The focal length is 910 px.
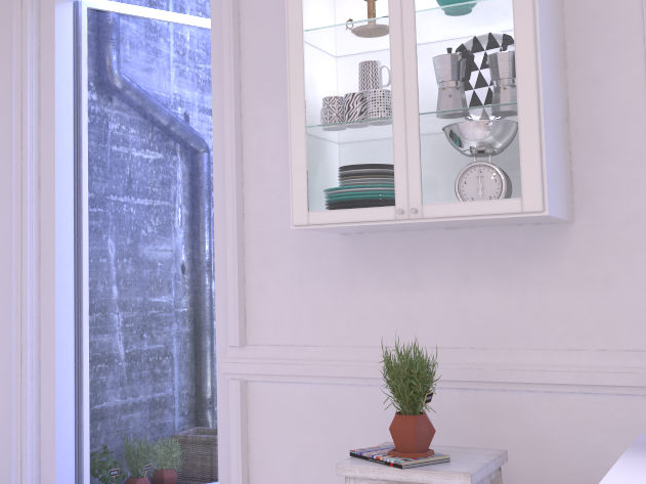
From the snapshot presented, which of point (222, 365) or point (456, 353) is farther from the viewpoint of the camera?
point (222, 365)

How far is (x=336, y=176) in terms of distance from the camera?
290 centimetres

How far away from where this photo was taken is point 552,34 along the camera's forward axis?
2826mm

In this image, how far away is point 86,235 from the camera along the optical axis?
4143mm

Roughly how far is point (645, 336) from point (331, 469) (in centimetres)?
118

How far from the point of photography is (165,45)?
4.49 metres

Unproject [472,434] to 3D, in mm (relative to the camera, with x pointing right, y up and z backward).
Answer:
(496, -641, -3097)

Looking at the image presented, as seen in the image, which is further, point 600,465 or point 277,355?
point 277,355

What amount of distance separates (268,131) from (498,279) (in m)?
1.04

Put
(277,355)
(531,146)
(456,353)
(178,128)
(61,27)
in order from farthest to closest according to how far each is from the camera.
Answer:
(178,128) → (61,27) → (277,355) → (456,353) → (531,146)

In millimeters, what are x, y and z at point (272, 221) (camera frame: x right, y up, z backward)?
(-191, 78, -3445)

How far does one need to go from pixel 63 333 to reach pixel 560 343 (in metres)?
2.17

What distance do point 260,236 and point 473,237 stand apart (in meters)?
0.83

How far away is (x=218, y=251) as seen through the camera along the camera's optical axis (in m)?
3.60

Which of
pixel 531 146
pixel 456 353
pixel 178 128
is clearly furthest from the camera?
pixel 178 128

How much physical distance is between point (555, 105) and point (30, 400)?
2.54 meters

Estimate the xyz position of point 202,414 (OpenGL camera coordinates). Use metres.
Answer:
(-0.60, -0.86, -4.52)

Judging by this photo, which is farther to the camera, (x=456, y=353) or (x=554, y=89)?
(x=456, y=353)

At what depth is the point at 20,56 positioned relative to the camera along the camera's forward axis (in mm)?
3997

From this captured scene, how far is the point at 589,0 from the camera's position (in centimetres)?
297

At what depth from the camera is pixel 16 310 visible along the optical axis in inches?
155

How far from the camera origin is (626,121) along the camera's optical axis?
2.92m

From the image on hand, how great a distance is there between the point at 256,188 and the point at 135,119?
1.17 metres
